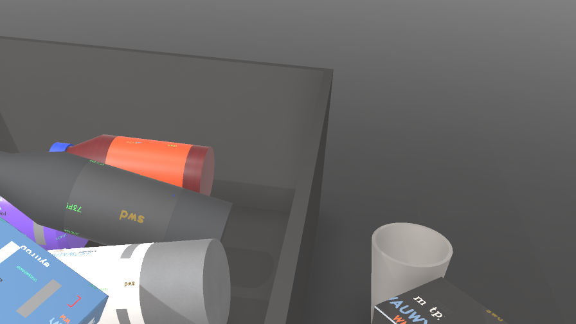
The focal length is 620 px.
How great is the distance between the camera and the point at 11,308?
299 mm

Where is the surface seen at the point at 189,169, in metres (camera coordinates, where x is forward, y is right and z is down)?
(0.522, -0.082, 0.006)

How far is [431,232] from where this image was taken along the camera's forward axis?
0.524 metres

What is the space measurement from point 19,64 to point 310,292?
389 millimetres

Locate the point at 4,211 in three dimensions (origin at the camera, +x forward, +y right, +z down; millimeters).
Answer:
(548, -250, 44)

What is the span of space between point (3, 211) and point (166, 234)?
7.27 inches

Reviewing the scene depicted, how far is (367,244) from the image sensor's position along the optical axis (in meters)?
0.654

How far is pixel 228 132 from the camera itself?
0.666 meters

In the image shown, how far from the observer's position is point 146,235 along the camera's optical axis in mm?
460

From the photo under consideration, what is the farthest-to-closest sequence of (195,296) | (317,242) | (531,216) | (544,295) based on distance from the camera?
(531,216) > (317,242) > (544,295) > (195,296)

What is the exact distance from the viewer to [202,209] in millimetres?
469

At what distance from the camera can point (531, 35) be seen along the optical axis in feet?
5.223

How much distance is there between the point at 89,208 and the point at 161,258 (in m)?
0.105

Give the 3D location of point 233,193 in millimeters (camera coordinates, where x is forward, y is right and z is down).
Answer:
(697, -61, 35)

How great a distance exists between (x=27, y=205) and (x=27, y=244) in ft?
0.479

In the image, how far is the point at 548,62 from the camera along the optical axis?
136.0 centimetres

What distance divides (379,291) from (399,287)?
22 mm

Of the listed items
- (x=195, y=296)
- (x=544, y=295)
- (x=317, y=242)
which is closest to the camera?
(x=195, y=296)

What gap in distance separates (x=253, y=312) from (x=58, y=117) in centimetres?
31.9

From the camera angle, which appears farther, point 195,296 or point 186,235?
point 186,235

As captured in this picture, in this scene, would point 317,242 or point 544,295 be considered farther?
point 317,242

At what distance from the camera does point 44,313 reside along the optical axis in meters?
0.304

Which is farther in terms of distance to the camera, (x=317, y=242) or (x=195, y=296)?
(x=317, y=242)
